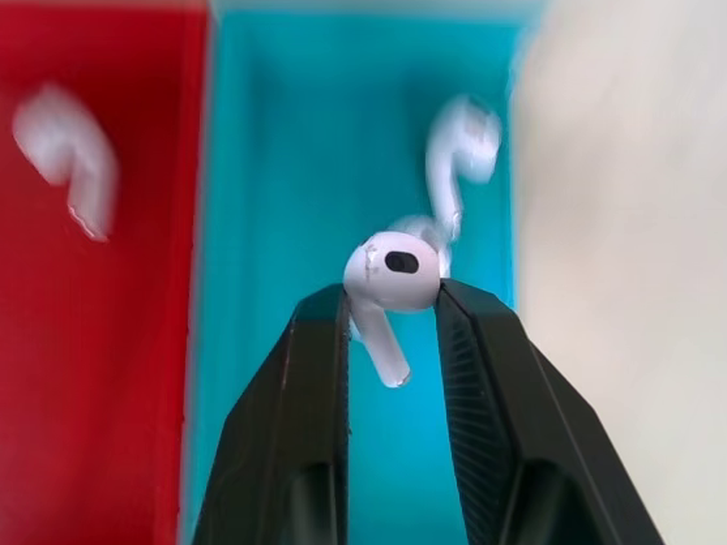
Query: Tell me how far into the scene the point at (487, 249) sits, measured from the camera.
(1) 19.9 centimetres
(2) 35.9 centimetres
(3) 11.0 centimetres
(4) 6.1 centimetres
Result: 1
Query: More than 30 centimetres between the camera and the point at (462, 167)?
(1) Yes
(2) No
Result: 2
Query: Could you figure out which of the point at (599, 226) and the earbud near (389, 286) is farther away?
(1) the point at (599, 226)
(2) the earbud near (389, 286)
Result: 1
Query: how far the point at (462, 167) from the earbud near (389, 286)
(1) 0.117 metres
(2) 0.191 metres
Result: 1
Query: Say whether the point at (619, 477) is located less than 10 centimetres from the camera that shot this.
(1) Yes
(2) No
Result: 1
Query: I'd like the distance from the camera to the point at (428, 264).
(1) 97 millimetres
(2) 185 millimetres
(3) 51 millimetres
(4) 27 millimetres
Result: 1
